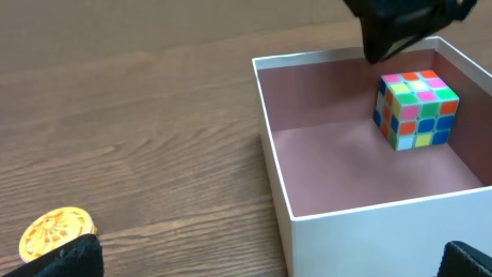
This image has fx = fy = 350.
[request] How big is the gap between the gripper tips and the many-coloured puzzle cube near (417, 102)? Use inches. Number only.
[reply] 10.4
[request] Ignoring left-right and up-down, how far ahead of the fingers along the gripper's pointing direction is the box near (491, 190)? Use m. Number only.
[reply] 0.084
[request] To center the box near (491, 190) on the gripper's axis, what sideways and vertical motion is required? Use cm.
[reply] 12.0 right and 4.1 down
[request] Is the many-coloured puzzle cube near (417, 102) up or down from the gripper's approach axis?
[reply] down
